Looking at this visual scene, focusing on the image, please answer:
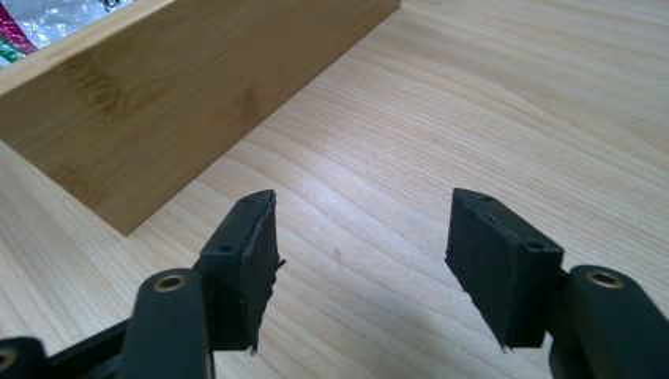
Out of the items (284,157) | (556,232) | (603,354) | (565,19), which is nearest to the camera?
(603,354)

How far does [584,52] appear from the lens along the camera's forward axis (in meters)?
0.199

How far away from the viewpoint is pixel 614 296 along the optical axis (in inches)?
2.32

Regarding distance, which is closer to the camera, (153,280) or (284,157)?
(153,280)

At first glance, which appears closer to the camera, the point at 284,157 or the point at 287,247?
the point at 287,247

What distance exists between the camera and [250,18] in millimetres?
149

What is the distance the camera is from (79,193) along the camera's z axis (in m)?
0.126

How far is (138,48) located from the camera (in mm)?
119

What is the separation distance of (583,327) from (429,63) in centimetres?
17.8

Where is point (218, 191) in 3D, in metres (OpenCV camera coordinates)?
(-0.055, 0.001, 0.163)

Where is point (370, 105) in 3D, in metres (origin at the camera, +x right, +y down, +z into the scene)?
(0.020, -0.046, 0.189)

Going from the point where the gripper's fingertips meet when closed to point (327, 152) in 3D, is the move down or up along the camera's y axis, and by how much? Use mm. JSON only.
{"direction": "up", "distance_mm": 25}

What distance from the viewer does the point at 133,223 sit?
0.152m

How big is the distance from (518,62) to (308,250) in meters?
0.165

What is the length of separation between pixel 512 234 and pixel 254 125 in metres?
0.144

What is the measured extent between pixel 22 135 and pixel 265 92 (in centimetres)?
10.2

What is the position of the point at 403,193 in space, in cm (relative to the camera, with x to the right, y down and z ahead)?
(3.1, 0.2, 15.4)

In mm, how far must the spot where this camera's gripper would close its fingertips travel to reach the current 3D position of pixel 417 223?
43

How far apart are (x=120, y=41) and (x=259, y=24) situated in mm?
61

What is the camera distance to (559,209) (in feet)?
0.471

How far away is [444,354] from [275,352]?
5.8 cm

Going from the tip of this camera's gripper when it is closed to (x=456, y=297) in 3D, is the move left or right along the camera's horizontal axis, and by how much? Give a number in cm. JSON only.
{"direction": "right", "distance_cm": 3.7}

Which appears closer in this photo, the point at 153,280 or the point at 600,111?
the point at 153,280

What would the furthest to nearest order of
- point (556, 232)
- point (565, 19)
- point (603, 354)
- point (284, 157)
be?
point (565, 19)
point (284, 157)
point (556, 232)
point (603, 354)

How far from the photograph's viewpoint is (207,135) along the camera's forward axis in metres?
0.161

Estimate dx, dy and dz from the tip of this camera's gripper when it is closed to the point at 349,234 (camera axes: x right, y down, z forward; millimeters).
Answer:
(-2, 12, 32)

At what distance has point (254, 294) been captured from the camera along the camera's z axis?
7.5 centimetres
